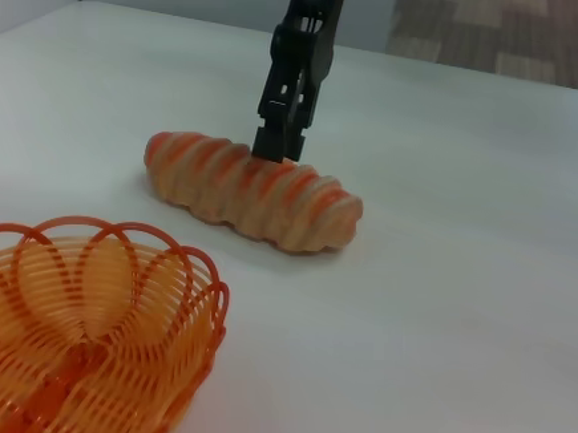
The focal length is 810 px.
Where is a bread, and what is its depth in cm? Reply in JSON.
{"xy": [294, 209], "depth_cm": 44.6}
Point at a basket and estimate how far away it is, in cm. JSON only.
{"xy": [59, 348], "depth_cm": 35.0}
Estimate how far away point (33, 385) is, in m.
0.329
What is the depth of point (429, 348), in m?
0.393
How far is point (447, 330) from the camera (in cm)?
40.8
